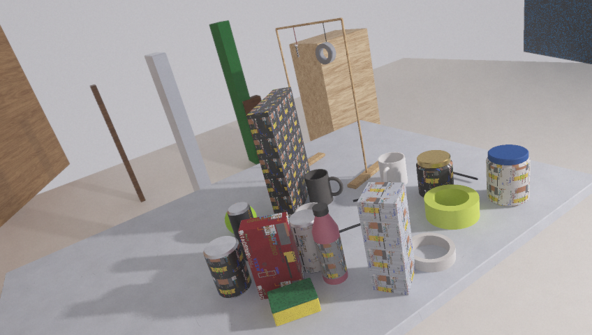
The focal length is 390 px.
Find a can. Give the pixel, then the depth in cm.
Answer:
(305, 239), 79.0 cm

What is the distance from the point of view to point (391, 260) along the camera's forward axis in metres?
0.695

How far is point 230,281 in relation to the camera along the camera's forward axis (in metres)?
0.792

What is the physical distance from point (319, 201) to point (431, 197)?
296 mm

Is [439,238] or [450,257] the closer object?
[450,257]

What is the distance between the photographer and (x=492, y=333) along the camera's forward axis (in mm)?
1631

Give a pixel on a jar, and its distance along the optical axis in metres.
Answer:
[508, 175], 0.850 metres

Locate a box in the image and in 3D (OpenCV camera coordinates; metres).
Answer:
(387, 236), at (0.157, 0.118, 0.674)

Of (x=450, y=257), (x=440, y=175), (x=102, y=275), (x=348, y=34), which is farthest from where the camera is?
(x=348, y=34)

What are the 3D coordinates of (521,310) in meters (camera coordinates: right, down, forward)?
(0.974, 0.619, 1.697)

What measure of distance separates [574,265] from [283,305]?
5.824 feet

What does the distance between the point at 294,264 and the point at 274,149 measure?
29.7 cm

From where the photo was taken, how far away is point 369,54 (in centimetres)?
266.6

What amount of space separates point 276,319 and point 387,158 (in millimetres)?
577

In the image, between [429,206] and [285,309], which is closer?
[285,309]

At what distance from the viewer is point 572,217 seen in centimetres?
216.5

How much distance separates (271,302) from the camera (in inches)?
28.46

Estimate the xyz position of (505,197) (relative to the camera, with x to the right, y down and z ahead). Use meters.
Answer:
(0.466, 0.068, 0.876)

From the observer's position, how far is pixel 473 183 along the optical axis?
1008 mm

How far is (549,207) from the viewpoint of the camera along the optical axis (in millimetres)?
853
